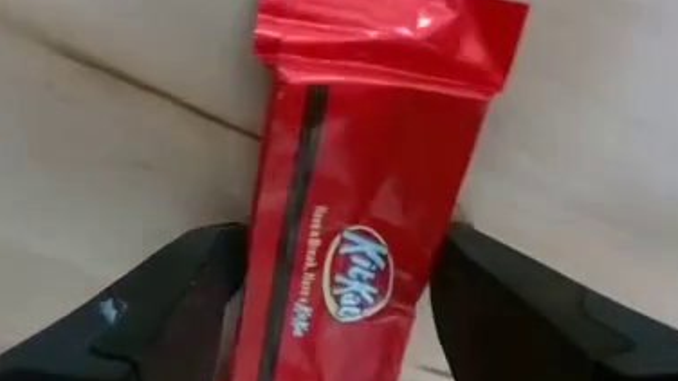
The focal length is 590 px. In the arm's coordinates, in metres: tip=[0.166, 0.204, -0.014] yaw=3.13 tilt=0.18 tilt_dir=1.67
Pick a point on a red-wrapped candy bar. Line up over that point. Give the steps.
Red-wrapped candy bar: at (368, 250)
Where the gripper would land: (340, 245)
Offset right in the image: about 0.003 m
Offset up in the image: about 0.010 m
Image right, in the arm's axes = (cos(yaw), sin(yaw)) = (cos(3.13), sin(3.13)) = (-1.000, 0.012)
Image up, in the arm's axes = (-sin(yaw), cos(yaw)) = (-0.012, -1.000)
Move = offset right * image right + offset up * image up = 0.003 * (-1.000, 0.012) + 0.010 * (-0.012, -1.000) = (-0.003, -0.010) m
Goal = tip + move = (0.166, 0.204) + (-0.003, -0.010) = (0.163, 0.194) m
Distance to move = sqrt((-0.003)^2 + (-0.010)^2) = 0.010 m
Already lined up (within 0.02 m)? 0.010 < 0.02, so yes
